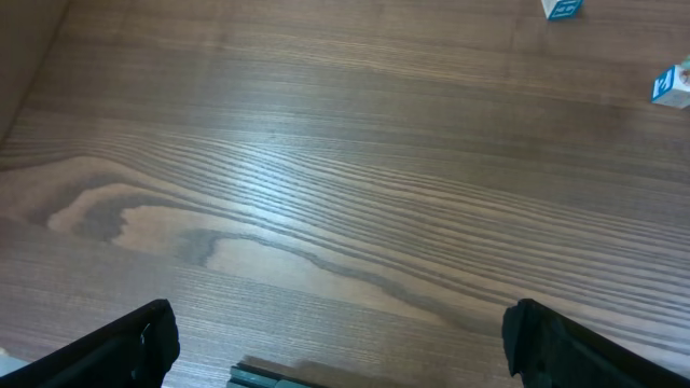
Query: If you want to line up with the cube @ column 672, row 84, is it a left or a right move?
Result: right
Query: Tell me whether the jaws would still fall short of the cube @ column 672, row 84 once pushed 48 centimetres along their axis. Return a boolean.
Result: False
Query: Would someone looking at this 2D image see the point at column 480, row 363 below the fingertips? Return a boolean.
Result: True
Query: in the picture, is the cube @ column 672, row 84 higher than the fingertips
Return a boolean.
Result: True
